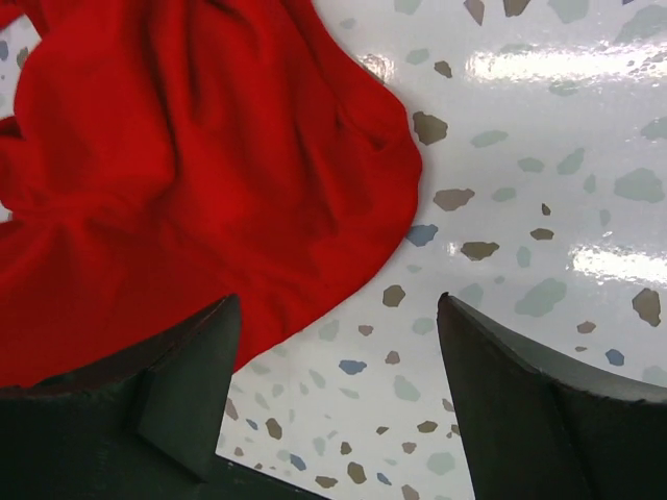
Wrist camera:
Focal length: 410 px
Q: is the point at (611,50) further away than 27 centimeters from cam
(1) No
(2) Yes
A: 1
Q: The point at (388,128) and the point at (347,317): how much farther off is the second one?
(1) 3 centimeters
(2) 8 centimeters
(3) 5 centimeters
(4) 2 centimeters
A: 3
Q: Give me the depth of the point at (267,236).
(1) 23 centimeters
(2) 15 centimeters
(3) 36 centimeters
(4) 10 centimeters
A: 1
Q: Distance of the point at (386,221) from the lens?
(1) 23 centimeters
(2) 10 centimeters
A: 1
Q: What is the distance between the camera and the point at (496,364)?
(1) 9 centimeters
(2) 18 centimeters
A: 1
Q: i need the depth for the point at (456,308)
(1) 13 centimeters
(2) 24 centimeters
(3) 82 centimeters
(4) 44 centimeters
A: 1
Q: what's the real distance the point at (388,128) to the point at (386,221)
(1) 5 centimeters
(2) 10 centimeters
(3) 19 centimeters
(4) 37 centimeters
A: 1
